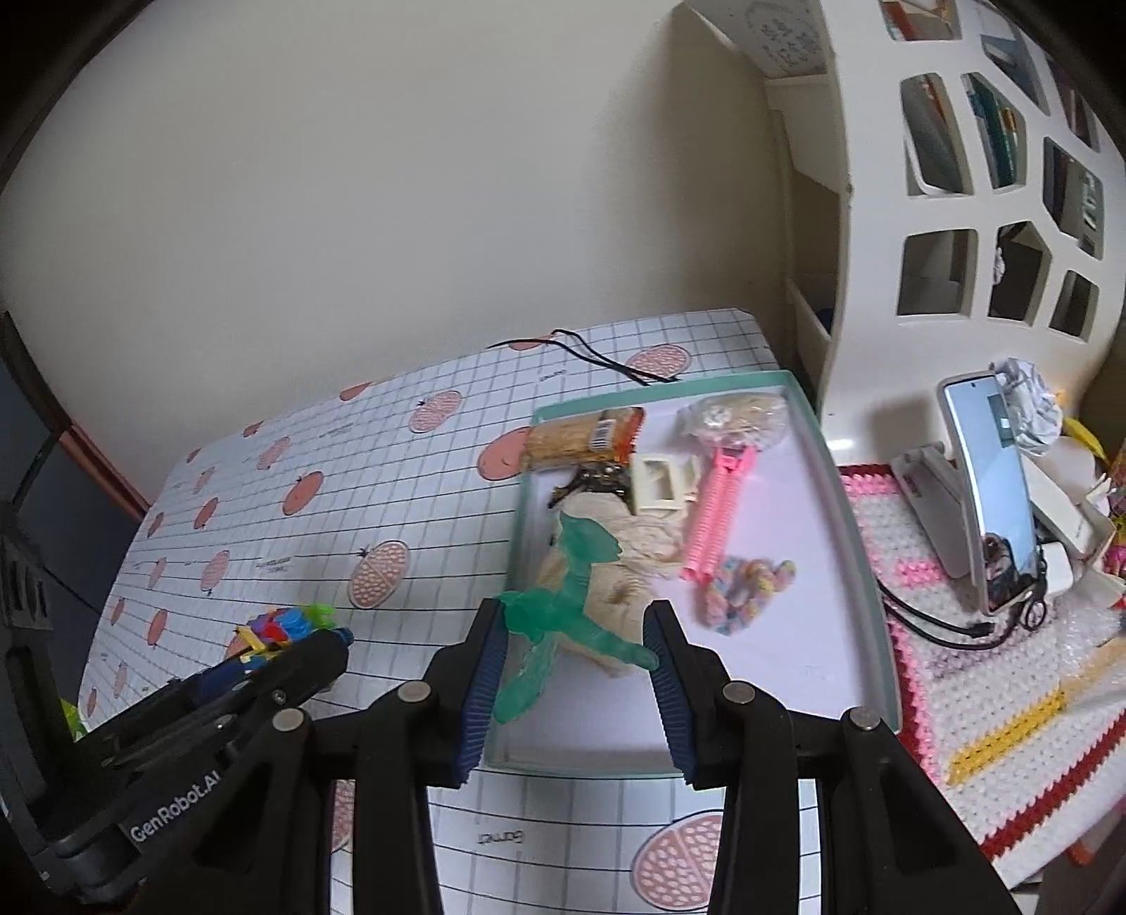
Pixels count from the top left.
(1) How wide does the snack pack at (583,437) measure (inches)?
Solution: It's about 1.5 in across.
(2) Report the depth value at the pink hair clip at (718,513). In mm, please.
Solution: Depth: 275 mm.
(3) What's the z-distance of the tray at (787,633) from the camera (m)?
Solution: The depth is 0.232 m.
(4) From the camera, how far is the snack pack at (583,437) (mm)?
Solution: Its depth is about 302 mm.
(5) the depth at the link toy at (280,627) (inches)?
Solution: Depth: 5.2 in.
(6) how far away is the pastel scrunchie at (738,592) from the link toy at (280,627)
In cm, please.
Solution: ~23.1 cm
